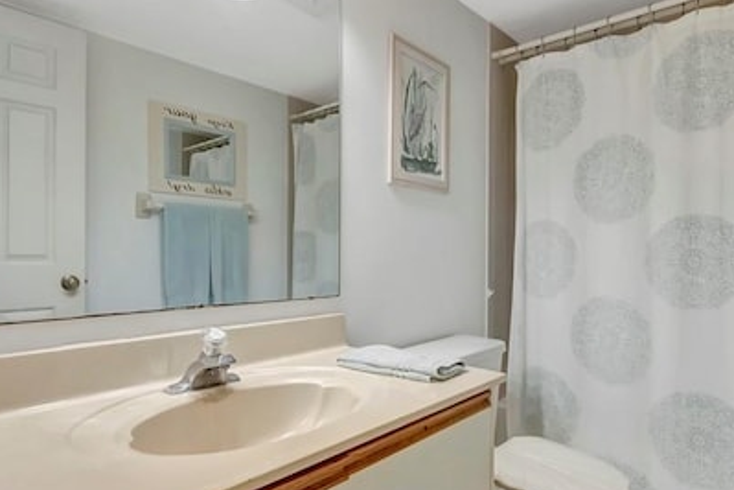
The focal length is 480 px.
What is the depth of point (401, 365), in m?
1.056
